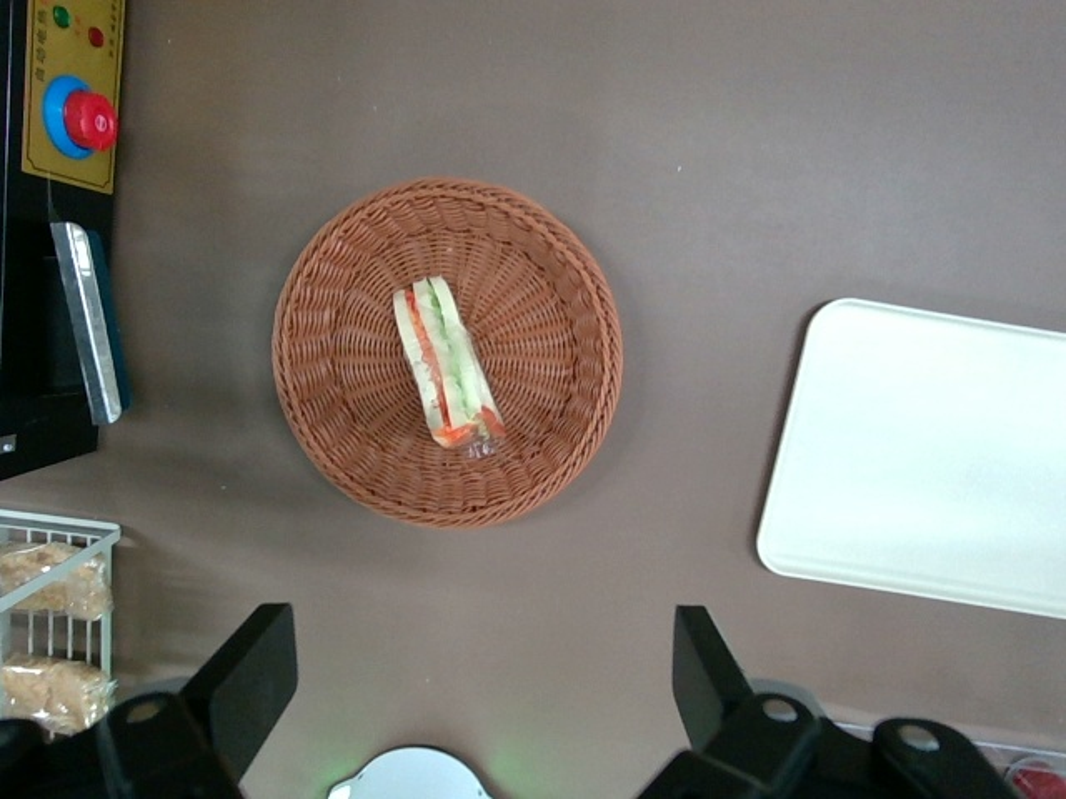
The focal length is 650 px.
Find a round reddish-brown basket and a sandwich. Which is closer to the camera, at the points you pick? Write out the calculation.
Round reddish-brown basket: pixel (333, 416), depth ≈ 57.9 cm
Sandwich: pixel (445, 368), depth ≈ 50.8 cm
Comparison: 50.8 < 57.9
Closer: sandwich
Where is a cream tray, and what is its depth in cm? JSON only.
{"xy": [933, 451], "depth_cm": 59.7}
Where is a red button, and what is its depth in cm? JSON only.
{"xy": [74, 115], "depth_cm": 48.2}
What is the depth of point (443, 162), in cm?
56.0
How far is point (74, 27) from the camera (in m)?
0.482
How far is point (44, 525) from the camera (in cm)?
62.5
